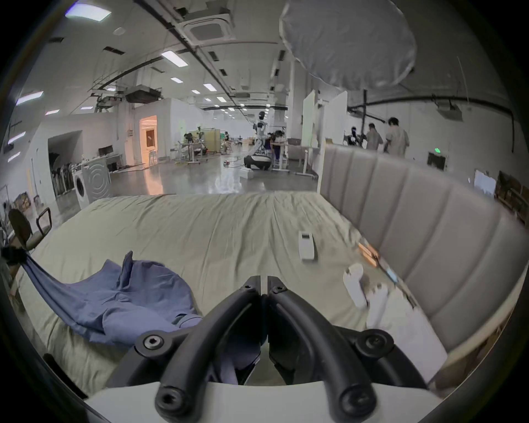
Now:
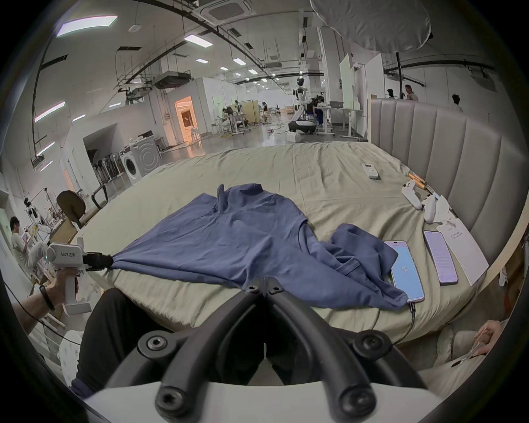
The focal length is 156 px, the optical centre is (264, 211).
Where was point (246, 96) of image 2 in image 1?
[211, 123]
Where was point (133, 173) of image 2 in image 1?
[82, 194]
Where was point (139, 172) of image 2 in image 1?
[87, 195]
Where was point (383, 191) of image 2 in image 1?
[316, 284]
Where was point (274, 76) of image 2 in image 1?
[241, 106]
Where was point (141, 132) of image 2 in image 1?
[102, 145]
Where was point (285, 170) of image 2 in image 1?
[199, 243]
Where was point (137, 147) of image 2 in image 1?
[87, 167]
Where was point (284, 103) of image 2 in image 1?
[248, 134]
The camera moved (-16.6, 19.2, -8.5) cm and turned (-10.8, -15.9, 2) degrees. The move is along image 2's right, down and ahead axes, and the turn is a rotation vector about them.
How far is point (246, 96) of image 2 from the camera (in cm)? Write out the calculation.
In image 1: (211, 123)
Lens distortion: too large to triangulate
Depth by eye ≈ 601.1 cm
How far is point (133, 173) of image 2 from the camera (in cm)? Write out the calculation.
In image 1: (82, 194)
Lens distortion: too large to triangulate
Depth by eye ≈ 218.5 cm
